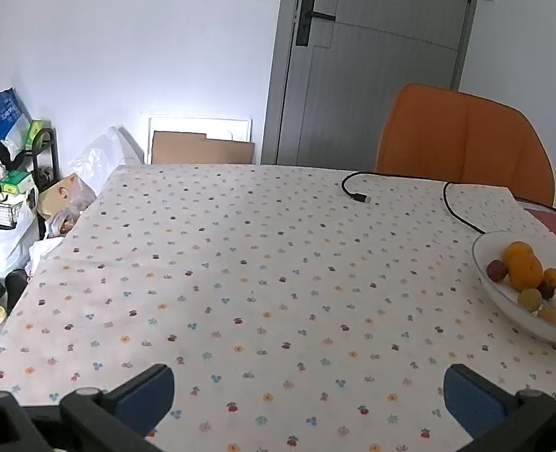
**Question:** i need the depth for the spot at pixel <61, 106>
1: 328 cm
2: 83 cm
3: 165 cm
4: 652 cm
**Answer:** 3

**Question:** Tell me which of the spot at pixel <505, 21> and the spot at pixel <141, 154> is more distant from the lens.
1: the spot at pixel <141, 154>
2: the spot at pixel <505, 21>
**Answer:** 1

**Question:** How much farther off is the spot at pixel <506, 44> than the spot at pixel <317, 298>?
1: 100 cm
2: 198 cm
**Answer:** 1

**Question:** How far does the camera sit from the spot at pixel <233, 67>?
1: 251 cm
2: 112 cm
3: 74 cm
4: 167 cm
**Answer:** 4

